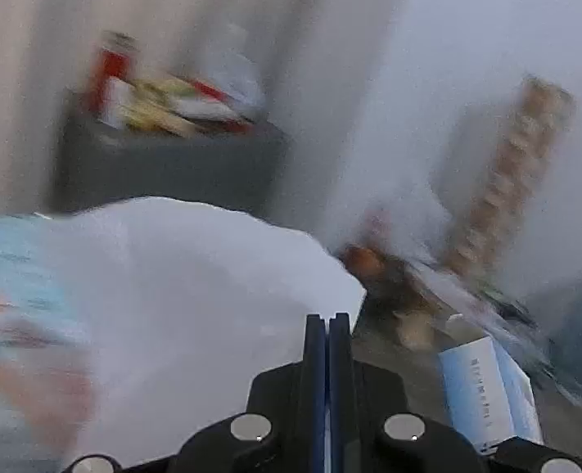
[request] In three-dimensional space, how far apart are the spot at (96, 114) and the spot at (523, 231)?
[reply] Somewhere around 1.46 m.
[request] Let me check the distance from the spot at (380, 112) to the spot at (126, 32).
[reply] It's about 0.78 m.
[request] Compute the norm of the vector from the spot at (499, 272) to the spot at (26, 183).
[reply] About 1.62 m apart.
[request] Range to the spot at (523, 231)?
[reply] 1.71 m or so.
[request] Say the depth of the spot at (126, 32).
[reply] Looks like 1.28 m.
[request] Which is more close to camera, the spot at (96, 114) or the spot at (380, 112)?
[reply] It's the spot at (96, 114).
